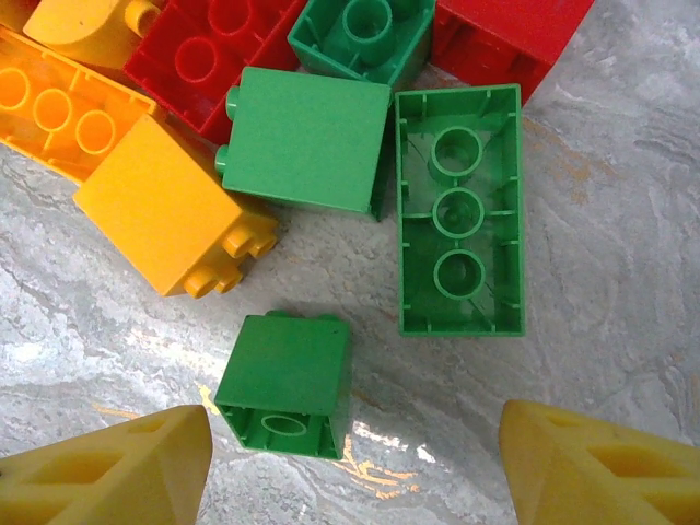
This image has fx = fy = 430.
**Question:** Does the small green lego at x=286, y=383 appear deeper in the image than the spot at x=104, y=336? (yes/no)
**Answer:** No

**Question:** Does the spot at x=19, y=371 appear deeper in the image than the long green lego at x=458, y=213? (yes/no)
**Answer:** Yes

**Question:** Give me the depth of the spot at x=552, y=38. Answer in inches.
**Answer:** Roughly 3.8 inches.

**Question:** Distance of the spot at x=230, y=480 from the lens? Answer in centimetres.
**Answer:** Maybe 14.2 centimetres.

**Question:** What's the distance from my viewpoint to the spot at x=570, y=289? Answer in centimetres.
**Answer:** The depth is 12.6 centimetres.

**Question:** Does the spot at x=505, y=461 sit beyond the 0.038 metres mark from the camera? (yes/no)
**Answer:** Yes

